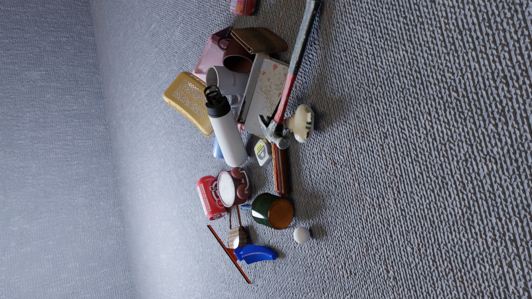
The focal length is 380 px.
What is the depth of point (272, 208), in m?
0.941
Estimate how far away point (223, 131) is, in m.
1.042
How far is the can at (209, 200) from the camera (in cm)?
130.0
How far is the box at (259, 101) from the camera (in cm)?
99.8
